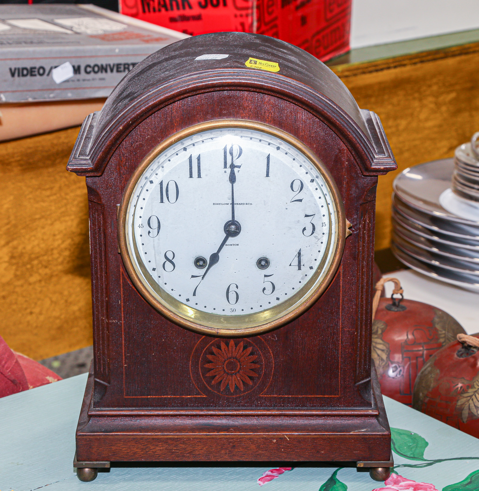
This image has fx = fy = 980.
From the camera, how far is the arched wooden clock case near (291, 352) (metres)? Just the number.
0.824
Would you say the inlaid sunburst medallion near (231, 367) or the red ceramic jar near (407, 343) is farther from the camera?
red ceramic jar
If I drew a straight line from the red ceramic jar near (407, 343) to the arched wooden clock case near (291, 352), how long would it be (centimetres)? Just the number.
18.7
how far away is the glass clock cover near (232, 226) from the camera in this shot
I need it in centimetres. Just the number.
78.9
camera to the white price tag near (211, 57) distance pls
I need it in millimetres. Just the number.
789
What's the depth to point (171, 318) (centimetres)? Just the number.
80.3
